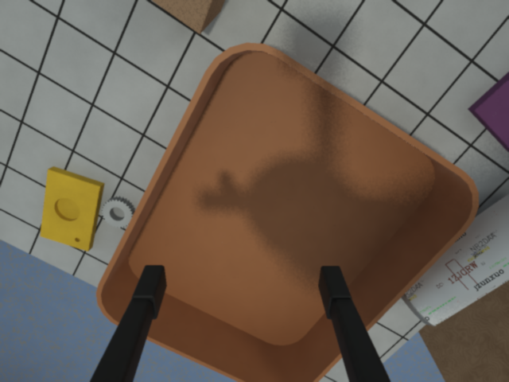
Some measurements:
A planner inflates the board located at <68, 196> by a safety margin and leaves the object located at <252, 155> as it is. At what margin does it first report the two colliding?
Approx. 33 millimeters
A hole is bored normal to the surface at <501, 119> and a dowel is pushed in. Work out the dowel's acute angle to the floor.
Approx. 90 deg
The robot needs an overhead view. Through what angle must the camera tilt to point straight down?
Approx. 22 deg
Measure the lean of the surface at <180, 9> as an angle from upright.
Approx. 53 deg
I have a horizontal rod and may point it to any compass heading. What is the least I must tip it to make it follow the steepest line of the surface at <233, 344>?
Approx. 90 deg
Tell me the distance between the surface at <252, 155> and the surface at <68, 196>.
Approx. 173 millimeters
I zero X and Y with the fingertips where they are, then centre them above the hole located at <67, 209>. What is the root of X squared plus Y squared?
Approx. 181 millimeters
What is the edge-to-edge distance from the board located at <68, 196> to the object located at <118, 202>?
Approx. 4 millimeters
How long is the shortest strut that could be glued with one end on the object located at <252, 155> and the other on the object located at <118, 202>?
Approx. 6 millimeters
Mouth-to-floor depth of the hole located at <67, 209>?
Approx. 5 millimeters
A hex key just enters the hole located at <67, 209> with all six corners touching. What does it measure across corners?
Approx. 24 millimeters
